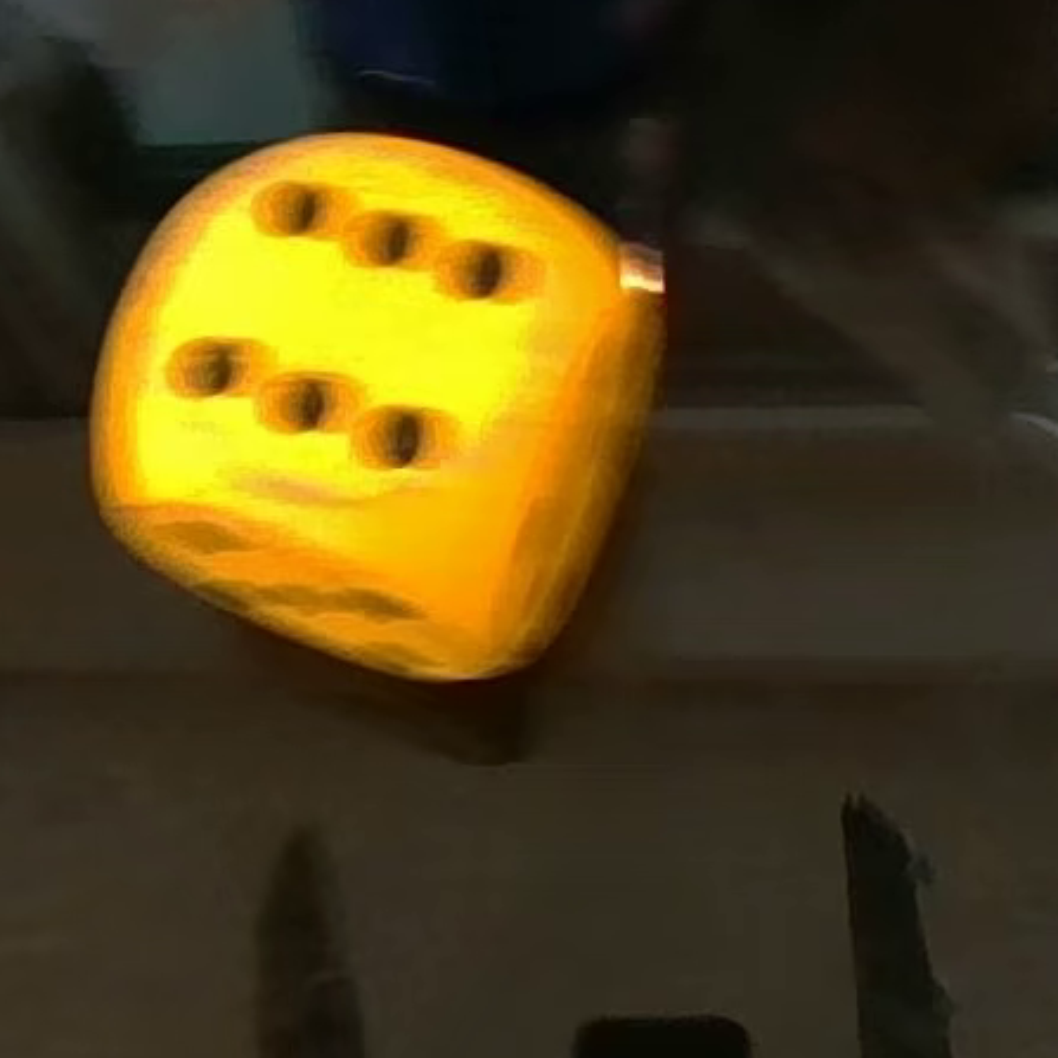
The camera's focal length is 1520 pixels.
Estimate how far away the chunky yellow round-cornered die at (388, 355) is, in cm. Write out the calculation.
True size ≈ 6.0 cm
Endpoints: (273, 633), (473, 154)
Apparent size = sqrt((473 - 273)^2 + (633 - 154)^2) = 519 px
Distance = focal length * true size / apparent size = 1520 * 6.0 / 519 = 17.6 cm
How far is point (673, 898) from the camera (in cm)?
18.6
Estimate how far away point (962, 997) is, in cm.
17.6
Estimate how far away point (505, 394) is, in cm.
16.6
